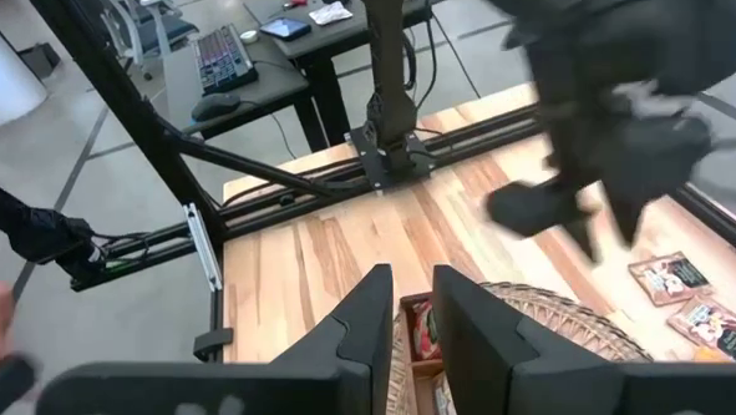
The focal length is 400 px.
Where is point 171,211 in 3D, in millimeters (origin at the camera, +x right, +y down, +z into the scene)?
(-1092, 20, 2248)

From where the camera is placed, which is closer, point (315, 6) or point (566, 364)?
point (566, 364)

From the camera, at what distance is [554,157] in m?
0.32

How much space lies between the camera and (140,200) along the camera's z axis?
239.4cm

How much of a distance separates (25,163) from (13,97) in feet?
3.13

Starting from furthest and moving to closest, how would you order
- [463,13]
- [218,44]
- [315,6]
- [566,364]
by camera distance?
1. [463,13]
2. [218,44]
3. [315,6]
4. [566,364]

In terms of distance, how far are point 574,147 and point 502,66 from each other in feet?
8.23

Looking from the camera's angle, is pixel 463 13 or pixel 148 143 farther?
pixel 463 13

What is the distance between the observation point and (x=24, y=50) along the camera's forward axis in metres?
4.04

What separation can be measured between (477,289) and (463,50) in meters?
3.03

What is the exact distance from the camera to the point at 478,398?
0.238ft

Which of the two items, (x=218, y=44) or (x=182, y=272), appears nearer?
(x=218, y=44)

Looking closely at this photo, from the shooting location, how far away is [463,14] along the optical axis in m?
3.25

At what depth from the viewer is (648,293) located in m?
0.52

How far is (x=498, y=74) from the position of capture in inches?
98.58

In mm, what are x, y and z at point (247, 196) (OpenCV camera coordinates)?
(-244, -23, 821)

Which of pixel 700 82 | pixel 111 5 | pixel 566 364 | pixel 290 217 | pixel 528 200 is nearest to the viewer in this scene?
pixel 566 364

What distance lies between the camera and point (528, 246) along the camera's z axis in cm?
60.8

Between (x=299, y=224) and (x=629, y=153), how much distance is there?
22.58 inches

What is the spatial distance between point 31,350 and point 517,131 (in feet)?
7.09

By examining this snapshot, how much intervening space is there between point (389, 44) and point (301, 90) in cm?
50.3

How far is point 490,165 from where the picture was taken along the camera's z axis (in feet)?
2.46

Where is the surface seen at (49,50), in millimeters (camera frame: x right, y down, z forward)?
(-3329, -1639, 4218)
